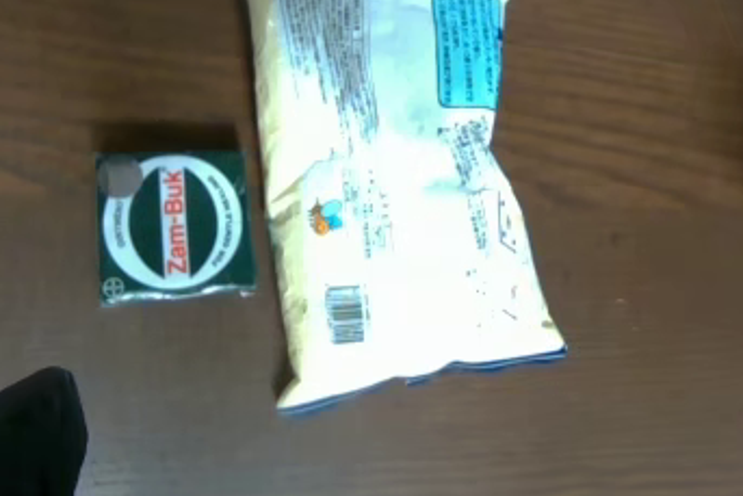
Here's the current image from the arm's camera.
For the small green square Zam-Buk tin, the width is 0.059 metres.
